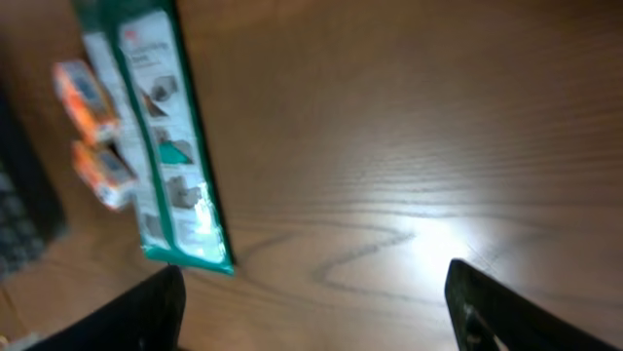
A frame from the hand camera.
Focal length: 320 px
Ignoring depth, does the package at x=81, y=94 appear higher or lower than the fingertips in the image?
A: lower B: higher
B: higher
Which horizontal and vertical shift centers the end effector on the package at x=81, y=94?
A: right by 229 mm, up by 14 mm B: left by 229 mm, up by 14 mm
B: left by 229 mm, up by 14 mm
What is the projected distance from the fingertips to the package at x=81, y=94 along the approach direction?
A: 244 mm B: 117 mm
A: 244 mm
